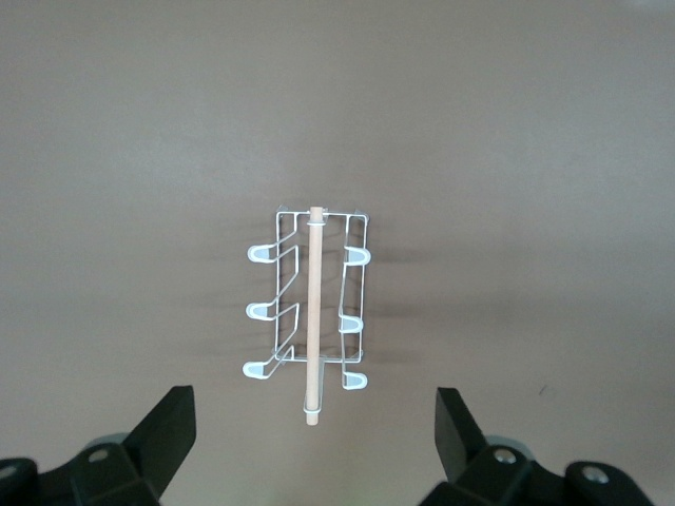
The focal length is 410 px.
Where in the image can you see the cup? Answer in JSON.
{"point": null}
Where in the image can you see the holder? Answer in JSON.
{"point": [312, 316]}
